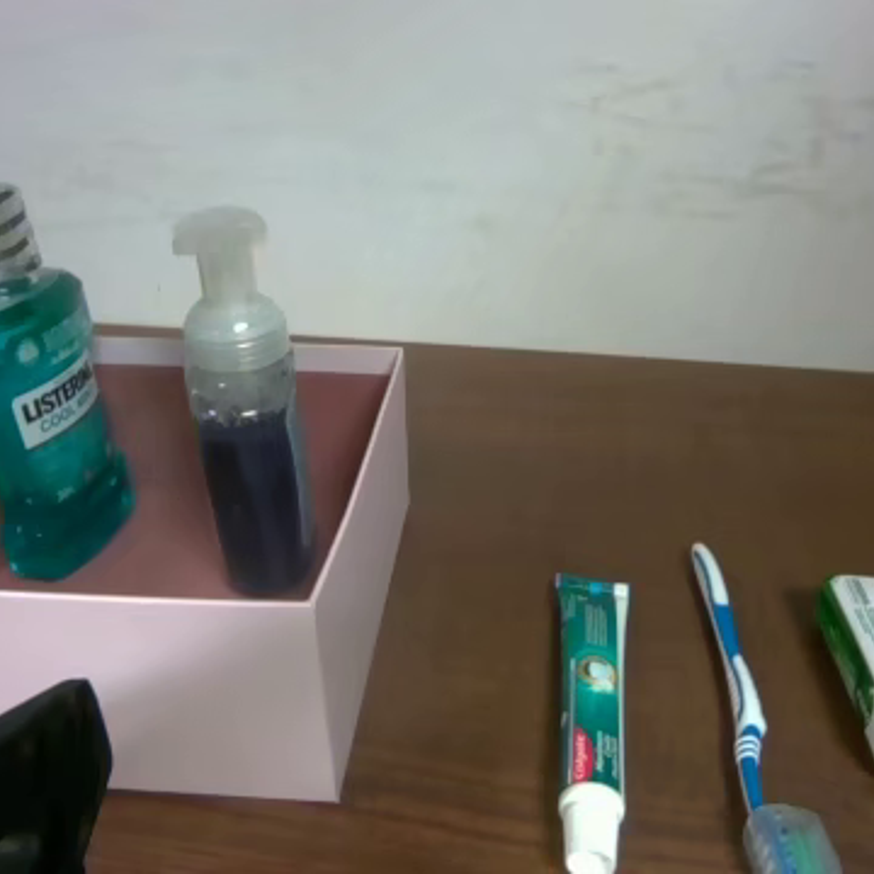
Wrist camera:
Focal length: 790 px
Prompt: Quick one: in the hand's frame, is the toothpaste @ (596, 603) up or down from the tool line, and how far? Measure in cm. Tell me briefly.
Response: Shift 14.2 centimeters down.

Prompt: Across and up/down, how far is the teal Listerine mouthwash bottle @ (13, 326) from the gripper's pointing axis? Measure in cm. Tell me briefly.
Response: It's 19.4 centimeters to the left and 2.2 centimeters down.

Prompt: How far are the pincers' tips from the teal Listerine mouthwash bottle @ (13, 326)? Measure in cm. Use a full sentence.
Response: The straight-line distance between the gripper tips and the teal Listerine mouthwash bottle @ (13, 326) is 30.6 centimeters.

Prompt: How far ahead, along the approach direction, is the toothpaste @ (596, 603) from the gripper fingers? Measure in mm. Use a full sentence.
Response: Depth-wise, along the approach, the toothpaste @ (596, 603) lies in front of the fingers by 215 millimeters.

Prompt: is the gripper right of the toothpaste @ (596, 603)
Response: Nope

